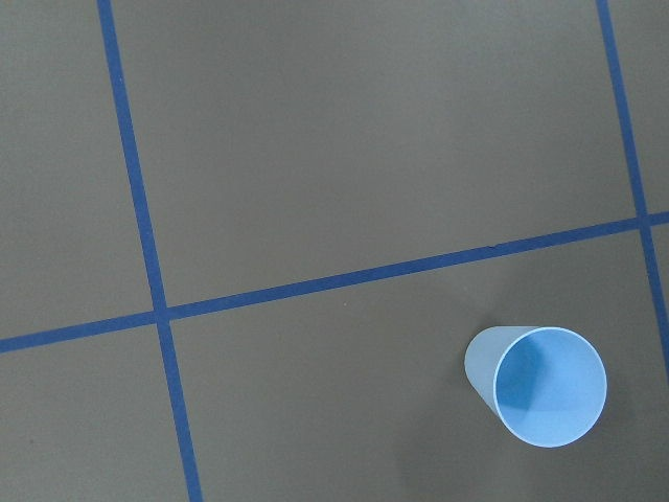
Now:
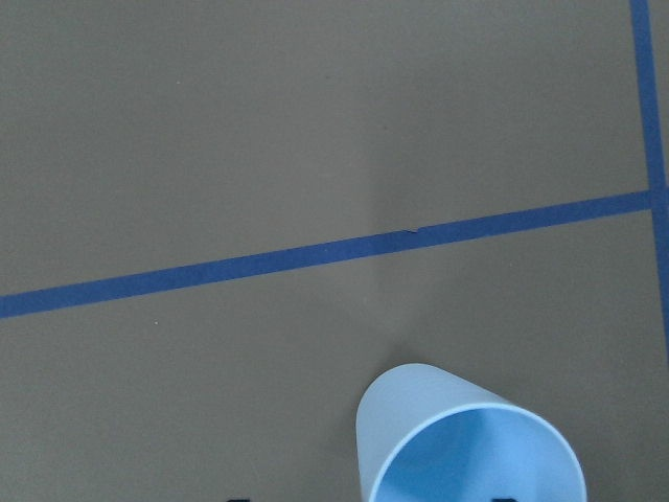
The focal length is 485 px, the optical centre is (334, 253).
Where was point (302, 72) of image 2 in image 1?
[424, 156]
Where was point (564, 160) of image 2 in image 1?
[582, 201]
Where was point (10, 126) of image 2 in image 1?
[265, 193]
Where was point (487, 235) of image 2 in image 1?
[537, 248]
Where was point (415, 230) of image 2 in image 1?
[494, 246]
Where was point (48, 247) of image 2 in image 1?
[285, 261]
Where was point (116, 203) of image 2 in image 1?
[322, 235]
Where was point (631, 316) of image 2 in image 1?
[632, 296]
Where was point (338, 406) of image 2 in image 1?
[451, 354]
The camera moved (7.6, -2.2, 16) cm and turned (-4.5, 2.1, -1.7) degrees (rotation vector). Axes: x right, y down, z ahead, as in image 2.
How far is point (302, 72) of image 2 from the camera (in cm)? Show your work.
In image 1: (424, 156)
Lens distortion: small
With the camera's turn undone = (424, 156) rotated by (4.5, -2.1, 1.7) degrees = (411, 119)
Shift in x = 411 - 302 = 109 px
Pixels from centre = 411 - 334 = 77 px
Depth = (focal length * move right - pixels from centre * move ahead) / shift = (485 * 7.6 - 77 * 16) / 109 = (3686 - 1232) / 109 = 2454 / 109 = 22.5 cm
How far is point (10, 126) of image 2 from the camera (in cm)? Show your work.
In image 1: (265, 193)
Lens distortion: small
With the camera's turn undone = (265, 193) rotated by (4.5, -2.1, 1.7) degrees = (248, 151)
Shift in x = 248 - 10 = 238 px
Pixels from centre = 248 - 334 = -86 px
Depth = (focal length * move right - pixels from centre * move ahead) / shift = (485 * 7.6 - (-86) * 16) / 238 = (3686 - (-1376)) / 238 = 5062 / 238 = 21.3 cm
